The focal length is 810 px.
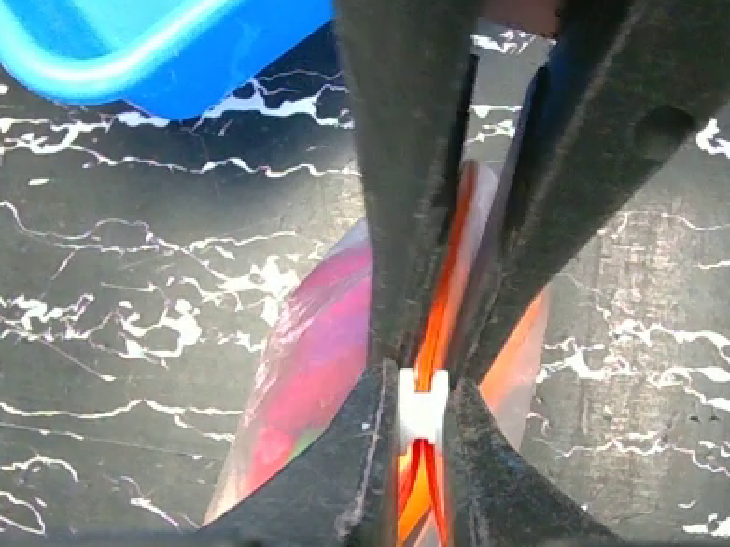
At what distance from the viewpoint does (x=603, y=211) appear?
0.385 ft

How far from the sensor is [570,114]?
0.346 ft

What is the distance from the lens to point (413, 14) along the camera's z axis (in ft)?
0.32

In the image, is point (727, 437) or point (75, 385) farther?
point (75, 385)

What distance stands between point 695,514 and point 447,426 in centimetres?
32.6

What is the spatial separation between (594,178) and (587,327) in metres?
0.32

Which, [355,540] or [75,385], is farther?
[75,385]

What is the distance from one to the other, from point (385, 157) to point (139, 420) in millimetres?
344

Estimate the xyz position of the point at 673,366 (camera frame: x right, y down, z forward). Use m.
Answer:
(0.162, 0.049, 0.410)

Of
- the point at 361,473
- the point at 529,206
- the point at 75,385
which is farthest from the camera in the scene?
the point at 75,385

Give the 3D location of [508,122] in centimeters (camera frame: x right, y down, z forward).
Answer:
(8.0, -8.3, 44.1)

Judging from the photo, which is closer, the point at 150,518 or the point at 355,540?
the point at 355,540

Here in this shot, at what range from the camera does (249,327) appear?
43.1cm

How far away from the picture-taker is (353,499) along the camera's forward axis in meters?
0.09

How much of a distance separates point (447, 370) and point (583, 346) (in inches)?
11.45

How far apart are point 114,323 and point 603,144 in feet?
1.22

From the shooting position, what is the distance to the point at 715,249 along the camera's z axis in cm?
42.0

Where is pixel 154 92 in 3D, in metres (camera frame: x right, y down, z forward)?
(-0.090, -0.078, 0.357)

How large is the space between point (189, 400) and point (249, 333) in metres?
0.05

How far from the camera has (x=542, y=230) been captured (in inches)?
4.75

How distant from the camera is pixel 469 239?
14.4cm

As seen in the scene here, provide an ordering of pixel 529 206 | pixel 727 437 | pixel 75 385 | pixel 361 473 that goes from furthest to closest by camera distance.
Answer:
pixel 75 385, pixel 727 437, pixel 529 206, pixel 361 473

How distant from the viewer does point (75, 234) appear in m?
0.45
